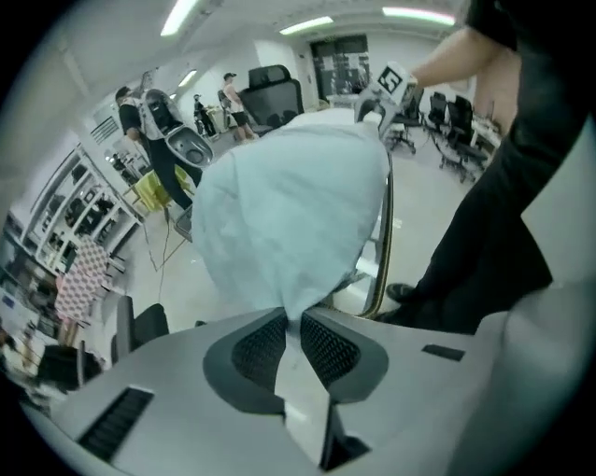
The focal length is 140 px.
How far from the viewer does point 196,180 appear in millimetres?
1286

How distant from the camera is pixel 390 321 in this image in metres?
0.607

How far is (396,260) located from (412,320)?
506mm

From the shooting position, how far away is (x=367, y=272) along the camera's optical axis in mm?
232

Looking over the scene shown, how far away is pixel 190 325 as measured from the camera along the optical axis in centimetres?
78.7

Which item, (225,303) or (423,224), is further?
(423,224)

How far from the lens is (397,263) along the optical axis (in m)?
0.905

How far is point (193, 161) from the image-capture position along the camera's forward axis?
980 mm

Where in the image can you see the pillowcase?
[288,213]

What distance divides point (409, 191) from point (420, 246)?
72.0 centimetres

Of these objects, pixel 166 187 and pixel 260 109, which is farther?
pixel 166 187

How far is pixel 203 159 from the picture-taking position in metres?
1.006

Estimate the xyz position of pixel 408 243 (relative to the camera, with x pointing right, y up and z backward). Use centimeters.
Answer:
(90.0, -4.1, -97.9)

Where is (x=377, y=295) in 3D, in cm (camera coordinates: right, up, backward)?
(12.3, -8.8, -19.1)

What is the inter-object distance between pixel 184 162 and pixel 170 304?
132.2 cm

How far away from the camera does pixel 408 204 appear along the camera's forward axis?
3.913 ft

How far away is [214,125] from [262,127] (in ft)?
15.729

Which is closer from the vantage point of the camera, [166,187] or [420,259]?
[420,259]
